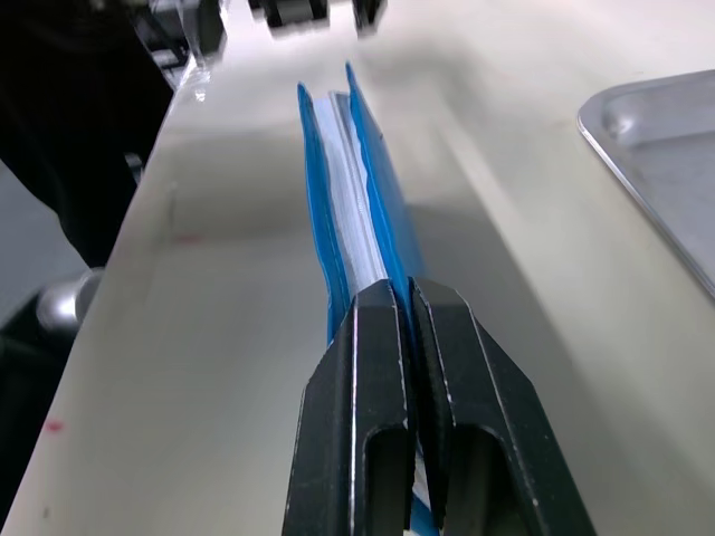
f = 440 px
Input: Depth reading at the spot at (x=436, y=359)? Roughly is fine.
Output: 0.07 metres
Input: What's the distance between the spot at (x=310, y=108) and the spot at (x=618, y=111)? Roughly is fine.
Output: 0.20 metres
Input: Give the depth of the spot at (x=521, y=130) relative to the camera. Roughly is fine.
Output: 0.28 metres
Input: Depth order question: does the spot at (x=506, y=80) come after the spot at (x=310, y=108) going away from the camera? Yes or no?
Output: yes
Input: From where this photo was taken, how far away is the spot at (x=552, y=355)? Roughly is fine.
Output: 0.17 metres
Input: Say the depth of the spot at (x=509, y=111). Roughly is fine.
Output: 0.30 metres
Input: Say whether the spot at (x=618, y=111) is located less than 0.1 metres from the camera that shot this. Yes or no?
Output: no
